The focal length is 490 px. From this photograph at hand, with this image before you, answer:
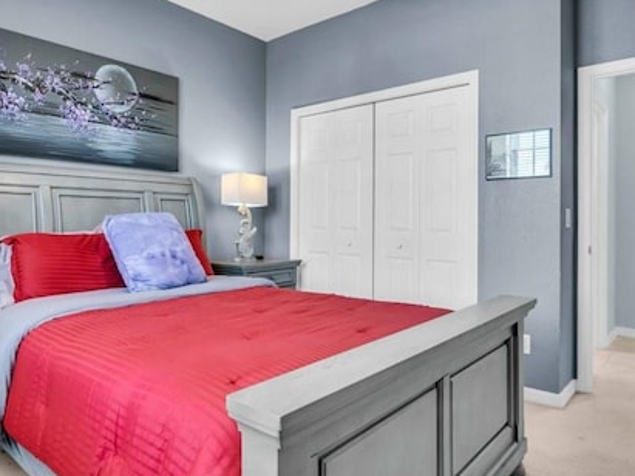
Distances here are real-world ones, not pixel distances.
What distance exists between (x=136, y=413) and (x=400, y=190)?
2.95m

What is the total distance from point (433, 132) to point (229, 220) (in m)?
1.83

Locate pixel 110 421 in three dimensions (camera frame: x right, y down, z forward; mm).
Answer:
(-591, 520, 1356)

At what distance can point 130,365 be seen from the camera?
1.44 m

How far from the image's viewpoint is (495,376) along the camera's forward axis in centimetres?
210

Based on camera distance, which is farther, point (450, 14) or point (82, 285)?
point (450, 14)

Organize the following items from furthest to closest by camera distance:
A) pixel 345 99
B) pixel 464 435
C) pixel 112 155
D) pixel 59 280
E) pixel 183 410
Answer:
pixel 345 99
pixel 112 155
pixel 59 280
pixel 464 435
pixel 183 410

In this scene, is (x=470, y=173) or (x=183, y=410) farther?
(x=470, y=173)

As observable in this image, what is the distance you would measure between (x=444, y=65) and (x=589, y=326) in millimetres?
1998

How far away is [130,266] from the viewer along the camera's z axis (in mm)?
2476

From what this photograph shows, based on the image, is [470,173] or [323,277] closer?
[470,173]

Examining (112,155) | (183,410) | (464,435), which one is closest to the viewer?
(183,410)

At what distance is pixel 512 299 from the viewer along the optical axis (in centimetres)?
234

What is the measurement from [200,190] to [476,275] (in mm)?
2097

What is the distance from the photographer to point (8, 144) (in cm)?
271

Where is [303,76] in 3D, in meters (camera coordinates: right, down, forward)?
(-0.14, -1.48, 4.38)

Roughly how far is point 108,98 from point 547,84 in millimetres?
2877

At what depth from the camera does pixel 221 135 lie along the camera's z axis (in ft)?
13.6

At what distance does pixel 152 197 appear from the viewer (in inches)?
133

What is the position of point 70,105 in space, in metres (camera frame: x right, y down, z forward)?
(-1.64, -0.87, 2.99)

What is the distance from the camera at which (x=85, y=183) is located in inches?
118

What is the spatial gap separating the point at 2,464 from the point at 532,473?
2.32 m

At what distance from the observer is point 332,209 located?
428 centimetres
